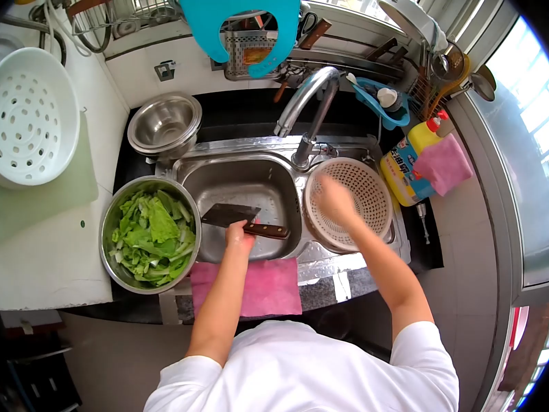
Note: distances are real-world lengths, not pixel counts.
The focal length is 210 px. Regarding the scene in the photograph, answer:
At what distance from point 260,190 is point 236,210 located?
17.9cm

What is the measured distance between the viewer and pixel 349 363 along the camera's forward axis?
206 millimetres

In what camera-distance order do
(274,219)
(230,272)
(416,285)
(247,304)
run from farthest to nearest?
(274,219) > (247,304) > (230,272) > (416,285)

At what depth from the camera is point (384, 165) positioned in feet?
2.15

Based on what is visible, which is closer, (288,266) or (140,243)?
(140,243)

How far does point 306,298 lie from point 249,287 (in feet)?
0.51

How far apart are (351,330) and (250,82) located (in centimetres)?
131.6

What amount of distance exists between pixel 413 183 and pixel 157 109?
80.9cm

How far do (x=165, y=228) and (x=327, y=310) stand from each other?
0.92 meters

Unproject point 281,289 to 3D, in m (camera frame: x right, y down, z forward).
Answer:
(0.021, 0.216, 0.517)

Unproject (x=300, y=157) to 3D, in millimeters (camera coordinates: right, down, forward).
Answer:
(77, -143, 610)

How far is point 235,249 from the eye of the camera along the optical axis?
440mm

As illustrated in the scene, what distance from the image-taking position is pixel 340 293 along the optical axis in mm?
541

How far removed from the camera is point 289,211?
2.429 ft

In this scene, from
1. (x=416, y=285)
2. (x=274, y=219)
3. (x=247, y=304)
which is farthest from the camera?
(x=274, y=219)

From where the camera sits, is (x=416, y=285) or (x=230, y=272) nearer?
(x=416, y=285)

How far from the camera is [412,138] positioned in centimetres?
50.0

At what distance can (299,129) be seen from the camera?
2.261ft

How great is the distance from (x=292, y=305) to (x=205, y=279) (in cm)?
23.4

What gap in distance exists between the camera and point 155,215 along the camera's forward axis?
0.46 m

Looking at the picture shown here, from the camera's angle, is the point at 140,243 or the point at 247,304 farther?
the point at 247,304

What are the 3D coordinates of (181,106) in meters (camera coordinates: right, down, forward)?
(-0.260, -0.285, 0.512)

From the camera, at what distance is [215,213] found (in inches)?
24.46
